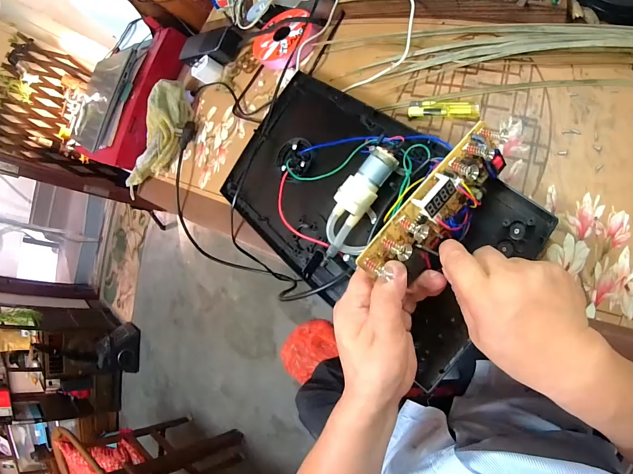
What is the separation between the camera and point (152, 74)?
0.603m

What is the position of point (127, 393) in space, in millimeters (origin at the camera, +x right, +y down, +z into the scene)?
(-1368, 1090, 2041)

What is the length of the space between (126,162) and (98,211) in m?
1.823

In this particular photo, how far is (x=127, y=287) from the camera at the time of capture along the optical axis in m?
2.053

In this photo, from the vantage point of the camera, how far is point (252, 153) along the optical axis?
455mm

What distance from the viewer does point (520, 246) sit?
0.880 feet

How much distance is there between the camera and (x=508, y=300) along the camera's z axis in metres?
0.194

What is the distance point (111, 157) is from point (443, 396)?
28.71 inches

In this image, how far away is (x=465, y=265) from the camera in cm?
22.2

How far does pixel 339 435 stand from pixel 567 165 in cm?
32.9

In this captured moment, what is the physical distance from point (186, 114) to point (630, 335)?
2.329 feet

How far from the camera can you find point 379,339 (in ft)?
0.784

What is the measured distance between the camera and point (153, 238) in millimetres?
1870

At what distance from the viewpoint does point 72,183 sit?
160.5cm

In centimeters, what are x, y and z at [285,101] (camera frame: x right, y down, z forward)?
(-4.4, -17.7, 43.9)

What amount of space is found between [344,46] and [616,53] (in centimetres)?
35.4

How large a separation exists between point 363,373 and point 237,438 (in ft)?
4.796

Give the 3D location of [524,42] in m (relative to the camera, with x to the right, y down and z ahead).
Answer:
(0.215, -0.209, 0.286)
